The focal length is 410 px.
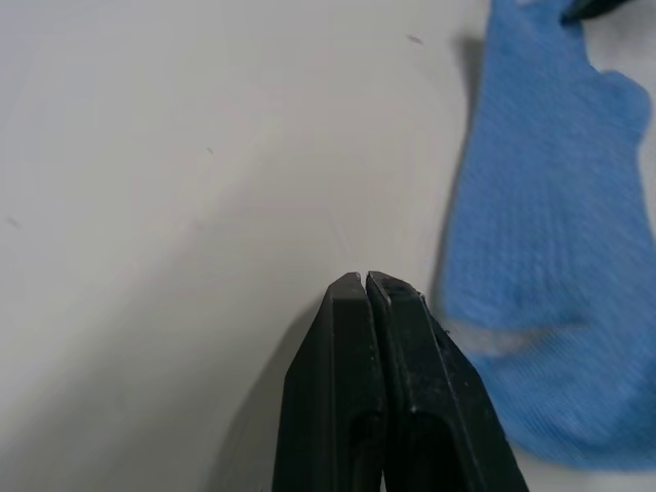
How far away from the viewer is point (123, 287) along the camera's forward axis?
9.4cm

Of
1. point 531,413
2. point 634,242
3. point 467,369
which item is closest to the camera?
point 467,369

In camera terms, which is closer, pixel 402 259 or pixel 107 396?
pixel 107 396

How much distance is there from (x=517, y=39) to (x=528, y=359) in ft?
0.454

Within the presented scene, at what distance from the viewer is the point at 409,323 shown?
0.070 meters

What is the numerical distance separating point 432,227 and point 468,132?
0.048m

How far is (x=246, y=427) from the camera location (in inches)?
3.40

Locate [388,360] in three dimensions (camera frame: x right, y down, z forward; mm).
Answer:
(10, 18, 65)

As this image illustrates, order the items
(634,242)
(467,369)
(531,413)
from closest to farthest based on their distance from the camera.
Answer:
(467,369) < (531,413) < (634,242)

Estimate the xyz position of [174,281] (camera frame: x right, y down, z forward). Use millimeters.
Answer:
(-36, 8, 97)

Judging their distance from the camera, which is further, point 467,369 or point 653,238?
point 653,238

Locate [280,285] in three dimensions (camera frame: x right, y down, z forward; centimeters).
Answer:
(-1.1, 1.0, 10.3)

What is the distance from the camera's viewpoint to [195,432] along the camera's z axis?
0.083m

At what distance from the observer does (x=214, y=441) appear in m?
0.083

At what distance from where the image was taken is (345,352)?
0.210ft

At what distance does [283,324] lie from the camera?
0.098 m

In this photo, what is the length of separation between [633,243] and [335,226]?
93mm

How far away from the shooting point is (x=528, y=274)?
0.347 ft

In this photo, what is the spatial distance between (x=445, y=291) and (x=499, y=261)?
1.9cm

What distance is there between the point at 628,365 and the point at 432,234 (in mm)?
58

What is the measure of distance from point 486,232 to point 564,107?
0.081m

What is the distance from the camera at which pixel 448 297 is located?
0.100 meters
